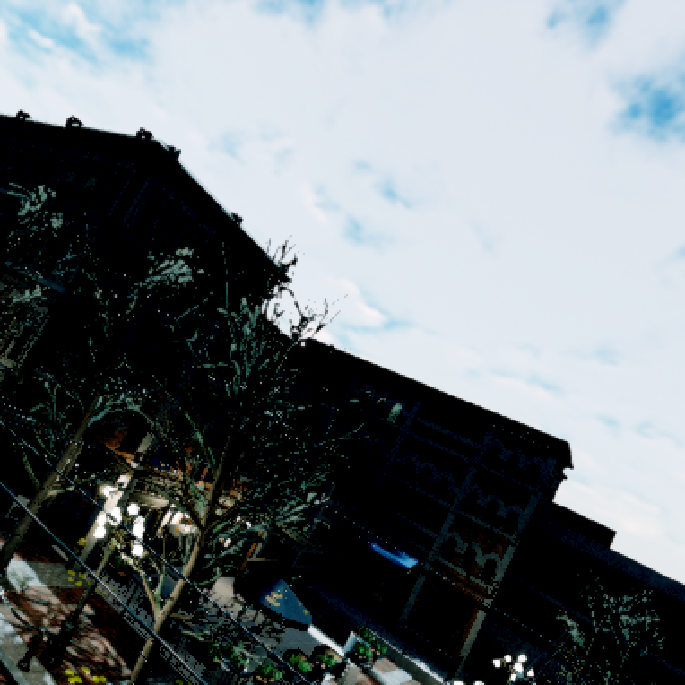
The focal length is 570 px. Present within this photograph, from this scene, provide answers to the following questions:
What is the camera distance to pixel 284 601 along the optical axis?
17064 mm

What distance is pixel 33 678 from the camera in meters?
10.7

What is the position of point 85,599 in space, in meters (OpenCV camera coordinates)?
(-5.64, 5.58, 11.79)

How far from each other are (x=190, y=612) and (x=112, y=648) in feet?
8.80

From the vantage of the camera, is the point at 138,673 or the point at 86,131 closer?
the point at 138,673

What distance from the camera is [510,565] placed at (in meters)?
29.8

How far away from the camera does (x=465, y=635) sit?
27.7 metres

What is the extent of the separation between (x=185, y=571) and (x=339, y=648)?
15045mm

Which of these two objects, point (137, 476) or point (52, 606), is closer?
point (52, 606)

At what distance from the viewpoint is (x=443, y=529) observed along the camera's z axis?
29529 mm

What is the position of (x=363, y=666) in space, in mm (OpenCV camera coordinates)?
(557, 12638, 22882)

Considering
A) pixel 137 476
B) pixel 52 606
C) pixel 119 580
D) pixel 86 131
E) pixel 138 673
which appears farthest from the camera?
pixel 86 131

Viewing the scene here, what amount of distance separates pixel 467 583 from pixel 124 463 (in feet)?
61.1

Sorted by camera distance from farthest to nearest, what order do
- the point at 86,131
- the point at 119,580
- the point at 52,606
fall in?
the point at 86,131, the point at 119,580, the point at 52,606

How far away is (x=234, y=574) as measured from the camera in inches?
978

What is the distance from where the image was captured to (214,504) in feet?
37.0

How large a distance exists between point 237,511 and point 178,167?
1607 centimetres

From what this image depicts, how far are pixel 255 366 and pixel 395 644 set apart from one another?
19.9m

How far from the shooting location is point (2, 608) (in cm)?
1241

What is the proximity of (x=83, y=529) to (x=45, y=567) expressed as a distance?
1.82 m

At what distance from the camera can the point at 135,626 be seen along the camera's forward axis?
15165 mm

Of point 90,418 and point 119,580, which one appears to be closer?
point 90,418

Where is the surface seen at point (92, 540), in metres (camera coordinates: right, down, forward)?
(-7.71, 6.05, 16.58)
